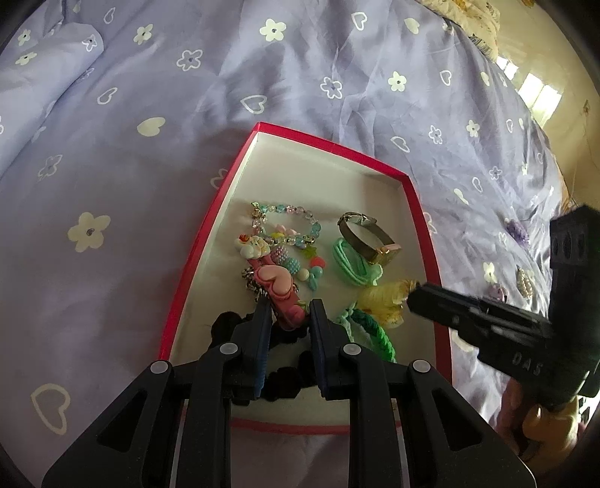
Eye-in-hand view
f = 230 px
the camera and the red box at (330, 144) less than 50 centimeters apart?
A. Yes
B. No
A. Yes
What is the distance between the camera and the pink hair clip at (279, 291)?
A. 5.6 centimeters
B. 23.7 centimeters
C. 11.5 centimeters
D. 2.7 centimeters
C. 11.5 centimeters
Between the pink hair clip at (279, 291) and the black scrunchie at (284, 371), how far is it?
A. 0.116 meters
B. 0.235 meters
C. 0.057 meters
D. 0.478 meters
C. 0.057 meters
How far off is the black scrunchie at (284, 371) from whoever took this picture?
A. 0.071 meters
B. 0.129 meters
B. 0.129 meters
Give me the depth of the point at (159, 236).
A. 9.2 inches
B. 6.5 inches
B. 6.5 inches
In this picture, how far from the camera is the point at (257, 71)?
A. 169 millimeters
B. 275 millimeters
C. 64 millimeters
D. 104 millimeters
B. 275 millimeters
